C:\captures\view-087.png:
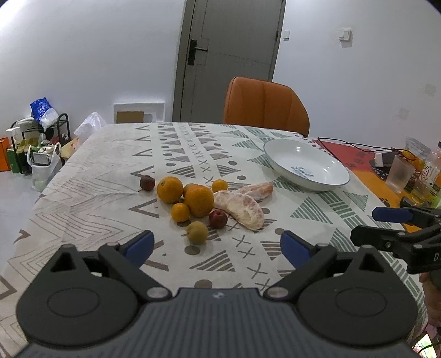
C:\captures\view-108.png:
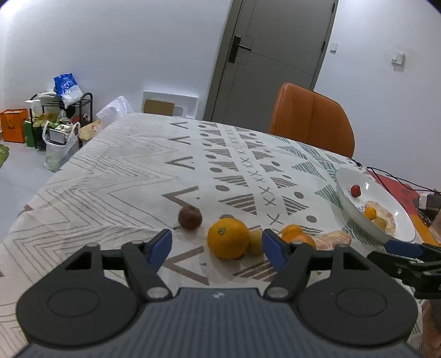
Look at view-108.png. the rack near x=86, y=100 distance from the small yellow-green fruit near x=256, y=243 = 179.5 centimetres
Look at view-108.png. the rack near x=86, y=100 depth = 135.3 centimetres
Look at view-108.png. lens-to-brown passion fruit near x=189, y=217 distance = 19.5 centimetres
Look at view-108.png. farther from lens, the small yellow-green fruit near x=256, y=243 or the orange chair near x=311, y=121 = the orange chair
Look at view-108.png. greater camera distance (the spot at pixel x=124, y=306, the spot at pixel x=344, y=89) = the spot at pixel x=344, y=89
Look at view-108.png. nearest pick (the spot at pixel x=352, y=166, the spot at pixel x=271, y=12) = the spot at pixel x=352, y=166
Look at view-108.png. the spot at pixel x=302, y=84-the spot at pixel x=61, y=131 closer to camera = the spot at pixel x=61, y=131
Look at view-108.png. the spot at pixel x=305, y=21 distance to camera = 119.8 centimetres
